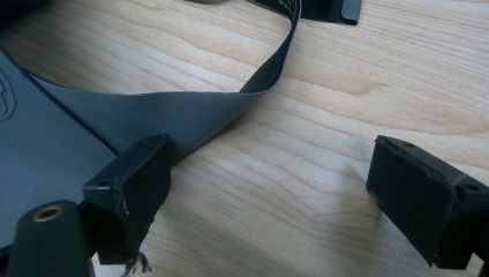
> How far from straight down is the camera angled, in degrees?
26 deg
